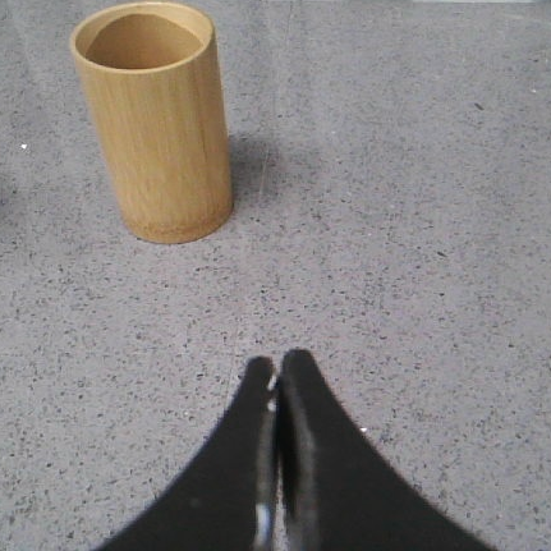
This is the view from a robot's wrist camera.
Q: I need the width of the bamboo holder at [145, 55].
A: Approx. 7.4 centimeters
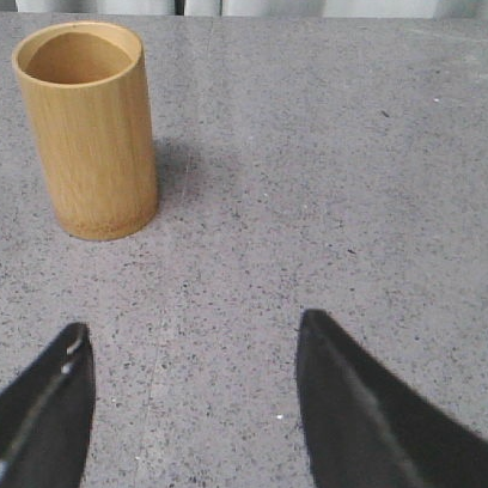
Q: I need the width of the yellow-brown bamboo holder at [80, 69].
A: Approx. 7.5 centimeters
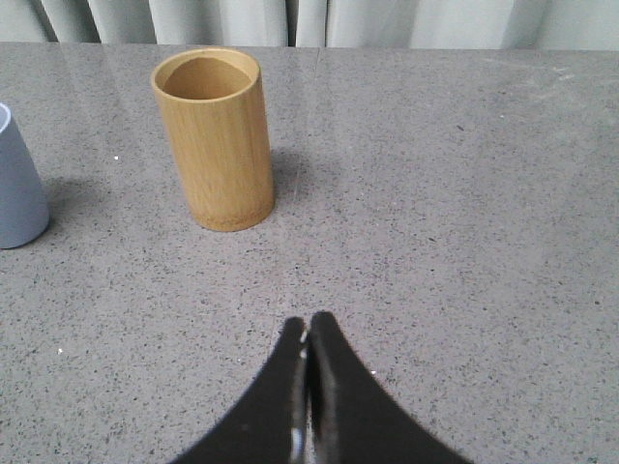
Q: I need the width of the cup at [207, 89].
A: Approx. 7.4 centimeters
